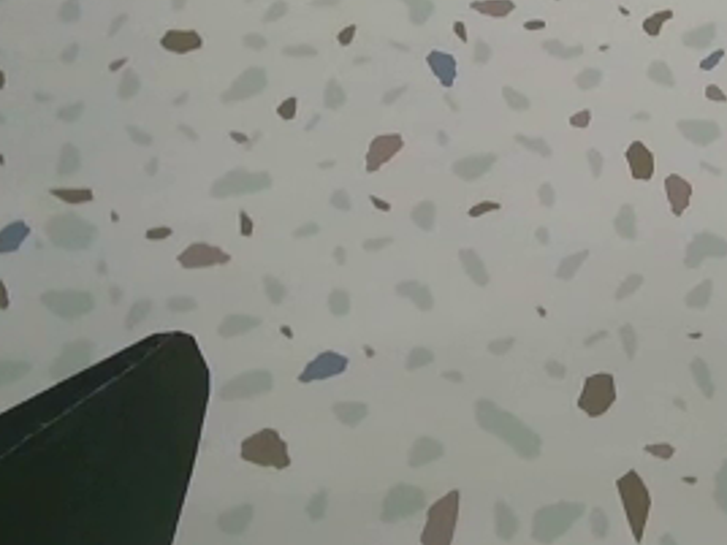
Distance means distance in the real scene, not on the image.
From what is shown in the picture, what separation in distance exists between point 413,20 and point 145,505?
1.321ft

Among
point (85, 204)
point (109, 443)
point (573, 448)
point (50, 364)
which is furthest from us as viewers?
point (85, 204)

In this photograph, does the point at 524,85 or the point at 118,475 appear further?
the point at 524,85

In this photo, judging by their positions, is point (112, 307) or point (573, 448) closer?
point (573, 448)

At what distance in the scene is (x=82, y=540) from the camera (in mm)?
119

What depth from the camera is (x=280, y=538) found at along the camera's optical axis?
40.9 centimetres

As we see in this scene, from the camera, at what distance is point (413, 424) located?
0.422 meters

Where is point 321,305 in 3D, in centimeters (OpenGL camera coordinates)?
(-1.6, -1.3, -44.7)

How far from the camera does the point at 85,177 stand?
482 mm

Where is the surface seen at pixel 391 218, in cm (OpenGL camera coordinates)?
(1.3, 2.4, -46.1)

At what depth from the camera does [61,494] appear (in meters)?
0.114

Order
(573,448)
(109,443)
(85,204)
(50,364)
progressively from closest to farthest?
(109,443), (573,448), (50,364), (85,204)

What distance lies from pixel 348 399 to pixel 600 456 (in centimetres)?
10.1

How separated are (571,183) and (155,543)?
1.146 feet

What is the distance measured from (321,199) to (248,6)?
11.4 centimetres

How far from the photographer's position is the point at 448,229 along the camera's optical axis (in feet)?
1.499

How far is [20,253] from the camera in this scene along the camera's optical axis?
46.9cm

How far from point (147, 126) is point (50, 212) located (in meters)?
0.055

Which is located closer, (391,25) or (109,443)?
(109,443)

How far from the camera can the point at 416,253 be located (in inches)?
17.84

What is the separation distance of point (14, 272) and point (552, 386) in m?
0.224

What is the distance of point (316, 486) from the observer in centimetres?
41.5

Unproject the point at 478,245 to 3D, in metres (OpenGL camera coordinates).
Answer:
(0.050, 0.012, -0.452)
